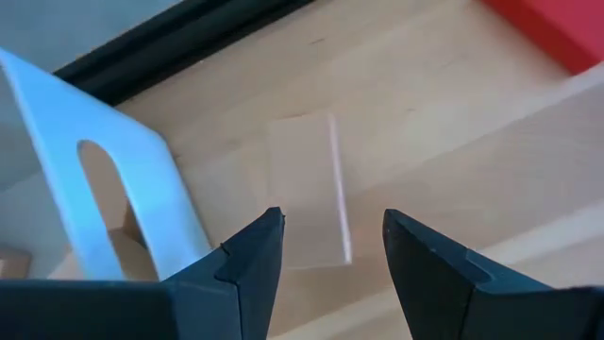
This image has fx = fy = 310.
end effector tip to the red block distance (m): 0.133
